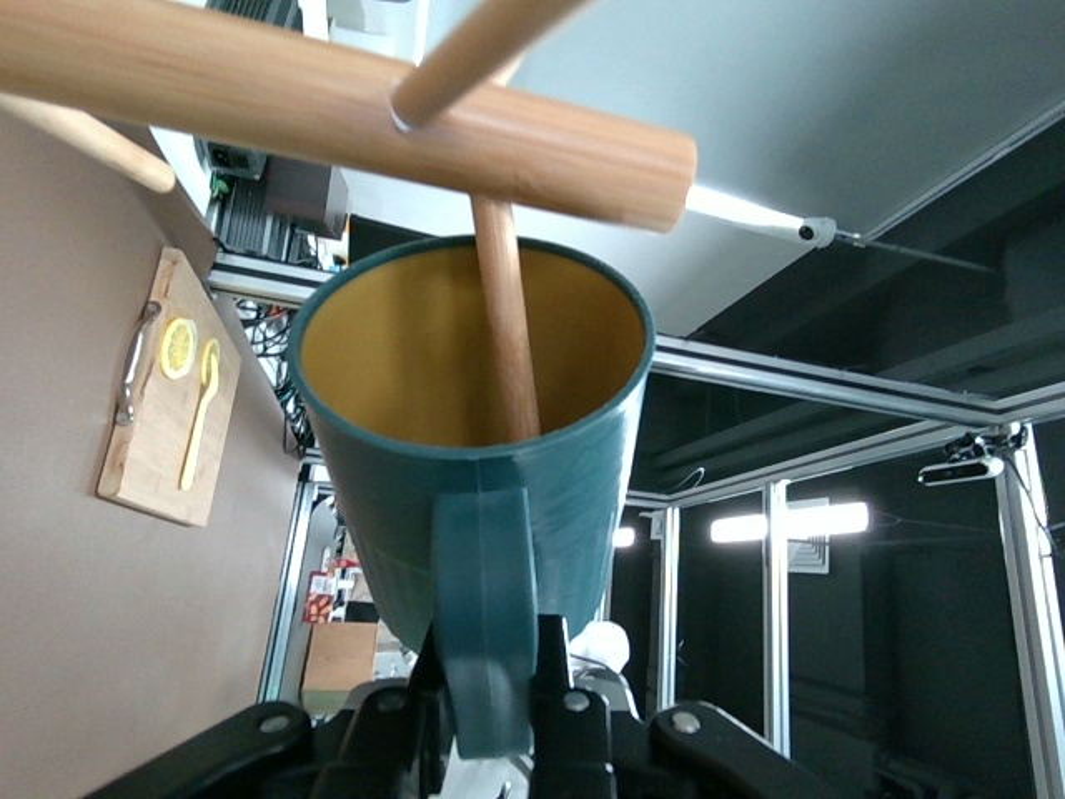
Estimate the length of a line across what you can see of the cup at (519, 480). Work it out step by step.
Physical size ~ 11.1 cm
Edges: (433, 240), (574, 633)
Apparent size = sqrt((574 - 433)**2 + (633 - 240)**2) = 418 px
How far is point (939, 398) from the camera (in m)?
1.03
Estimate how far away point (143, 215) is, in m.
0.57
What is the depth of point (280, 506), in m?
1.64
